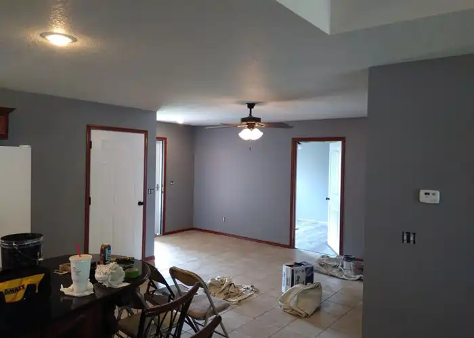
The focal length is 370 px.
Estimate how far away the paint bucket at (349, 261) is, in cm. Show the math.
Edge pixels: (348, 254), (348, 270)
Actual span ≈ 22.9 cm
Span in the image = 270 - 254 = 16 px
Depth = focal length * actual span / span in the image = 370 * 22.9 / 16 = 529.6 cm
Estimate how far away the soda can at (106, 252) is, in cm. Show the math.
Edge pixels: (105, 243), (105, 264)
Actual span ≈ 14.8 cm
Span in the image = 264 - 243 = 21 px
Depth = focal length * actual span / span in the image = 370 * 14.8 / 21 = 260.8 cm
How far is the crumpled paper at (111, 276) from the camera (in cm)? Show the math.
Edge pixels: (94, 274), (125, 274)
Actual span ≈ 18.8 cm
Span in the image = 125 - 94 = 31 px
Depth = focal length * actual span / span in the image = 370 * 18.8 / 31 = 224.4 cm
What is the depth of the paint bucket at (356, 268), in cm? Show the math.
Edge pixels: (357, 260), (357, 275)
Actual span ≈ 21.9 cm
Span in the image = 275 - 260 = 15 px
Depth = focal length * actual span / span in the image = 370 * 21.9 / 15 = 540.2 cm
